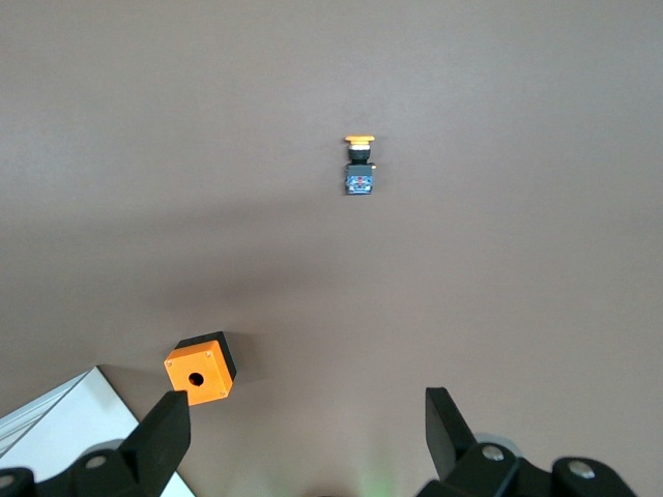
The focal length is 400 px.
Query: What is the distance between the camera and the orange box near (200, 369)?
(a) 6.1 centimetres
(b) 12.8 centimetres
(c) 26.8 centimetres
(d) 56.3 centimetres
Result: d
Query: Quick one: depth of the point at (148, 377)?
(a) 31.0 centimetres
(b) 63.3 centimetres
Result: b
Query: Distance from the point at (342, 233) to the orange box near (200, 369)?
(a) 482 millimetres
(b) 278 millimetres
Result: b
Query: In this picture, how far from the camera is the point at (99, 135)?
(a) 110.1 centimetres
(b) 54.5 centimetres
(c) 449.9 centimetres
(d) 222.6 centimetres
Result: b
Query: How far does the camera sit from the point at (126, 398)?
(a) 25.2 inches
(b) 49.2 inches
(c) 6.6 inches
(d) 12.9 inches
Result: a
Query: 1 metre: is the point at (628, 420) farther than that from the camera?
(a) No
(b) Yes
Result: a
